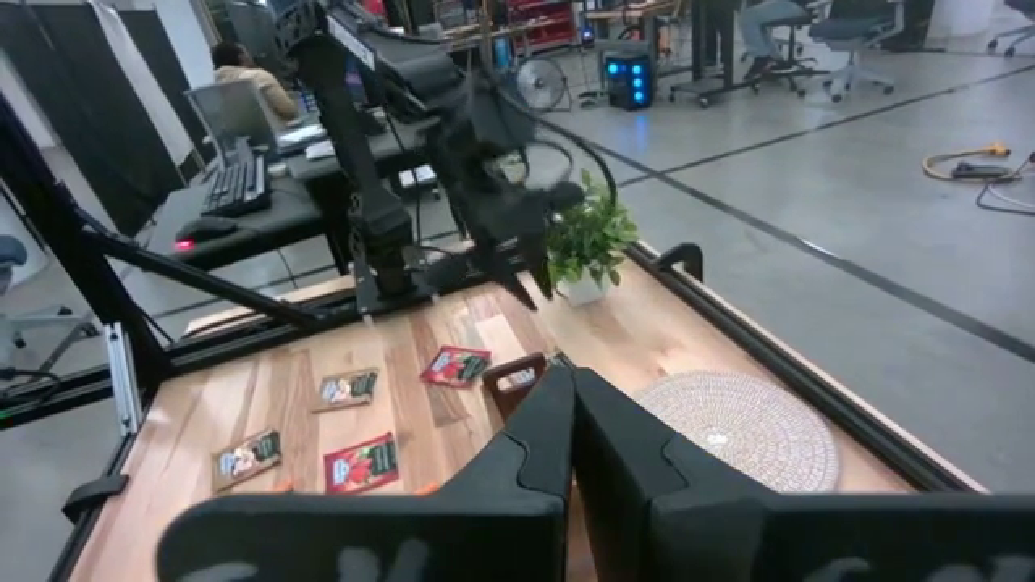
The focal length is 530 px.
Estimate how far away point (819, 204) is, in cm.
271.3
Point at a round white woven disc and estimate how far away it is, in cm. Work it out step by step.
Position in the image: (741, 419)
Endpoints: (671, 376), (837, 476)
Apparent size = √((837 - 671)² + (476 - 376)²) = 194 px
Physical size ≈ 17.8 cm
Distance = focal length · physical size / apparent size = 530 · 17.8 / 194 = 48.6 cm
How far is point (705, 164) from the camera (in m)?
3.525
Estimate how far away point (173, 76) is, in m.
3.837
